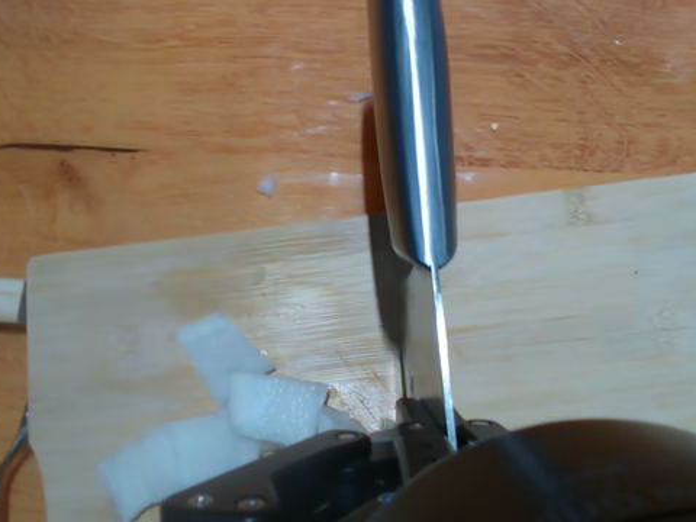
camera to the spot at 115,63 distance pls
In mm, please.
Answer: roughly 323 mm
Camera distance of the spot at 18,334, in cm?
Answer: roughly 29.1 cm
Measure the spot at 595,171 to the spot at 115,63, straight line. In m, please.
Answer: roughly 0.235 m
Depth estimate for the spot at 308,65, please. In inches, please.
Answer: roughly 12.6 in
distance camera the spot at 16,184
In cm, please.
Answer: roughly 30.8 cm
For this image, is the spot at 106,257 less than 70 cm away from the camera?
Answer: yep
